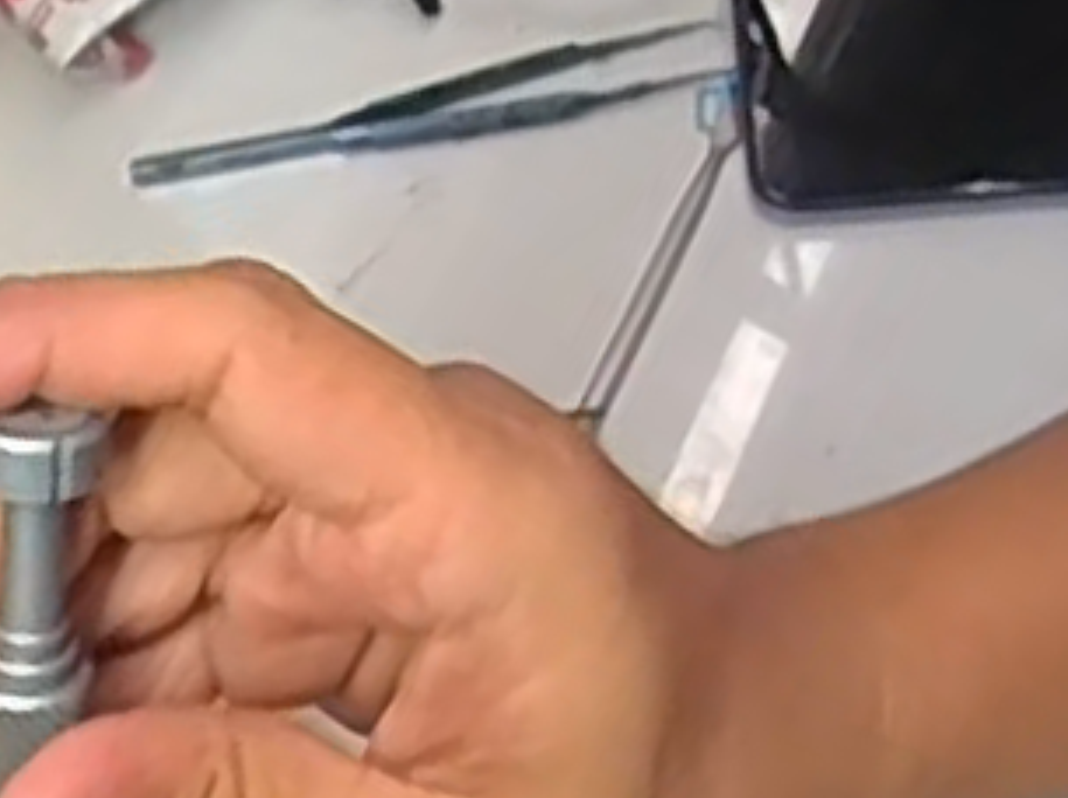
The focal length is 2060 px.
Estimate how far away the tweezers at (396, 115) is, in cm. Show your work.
Edges: (132, 187), (726, 40)
Physical size across the line of sight: about 13.8 cm
Size in the image = sqrt((726 - 132)^2 + (187 - 40)^2) = 612 px
Distance from the camera = focal length * physical size / size in the image = 2060 * 13.8 / 612 = 46.5 cm
